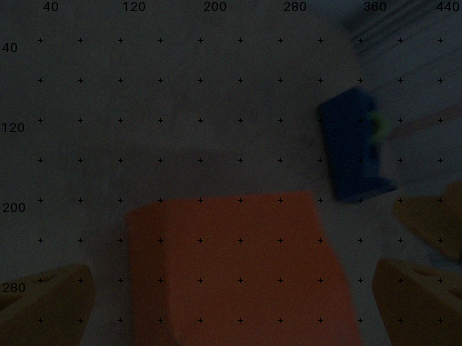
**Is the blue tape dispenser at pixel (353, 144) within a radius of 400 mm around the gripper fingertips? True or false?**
true

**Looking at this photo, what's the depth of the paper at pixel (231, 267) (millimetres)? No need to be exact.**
153

